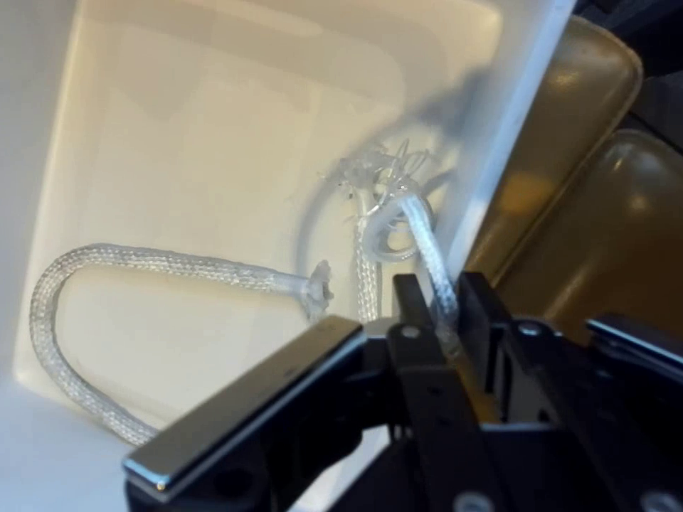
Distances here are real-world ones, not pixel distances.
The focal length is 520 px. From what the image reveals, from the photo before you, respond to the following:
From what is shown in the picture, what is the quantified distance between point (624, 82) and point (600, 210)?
74 millimetres

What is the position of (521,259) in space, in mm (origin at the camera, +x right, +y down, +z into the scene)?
(113, 2, 324)

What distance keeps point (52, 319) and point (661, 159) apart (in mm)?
379

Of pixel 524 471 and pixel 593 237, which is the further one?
pixel 593 237

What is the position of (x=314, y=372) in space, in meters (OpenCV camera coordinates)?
(-0.006, 0.024, 0.108)

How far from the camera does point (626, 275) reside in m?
0.317

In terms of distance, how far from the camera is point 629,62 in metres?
0.297

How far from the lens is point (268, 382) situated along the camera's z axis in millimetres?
106

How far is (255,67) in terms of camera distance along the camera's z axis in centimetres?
27.1

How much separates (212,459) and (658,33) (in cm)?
65.5

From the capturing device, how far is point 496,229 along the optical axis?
323 mm

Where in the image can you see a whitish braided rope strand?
(426,238)

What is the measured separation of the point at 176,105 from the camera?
0.284 meters

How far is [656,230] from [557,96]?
0.327 feet

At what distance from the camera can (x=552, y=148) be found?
1.011ft

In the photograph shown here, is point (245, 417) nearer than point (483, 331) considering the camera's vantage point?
Yes

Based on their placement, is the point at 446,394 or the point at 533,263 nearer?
the point at 446,394

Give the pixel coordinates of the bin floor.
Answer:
(114, 327)

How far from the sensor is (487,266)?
32.9cm
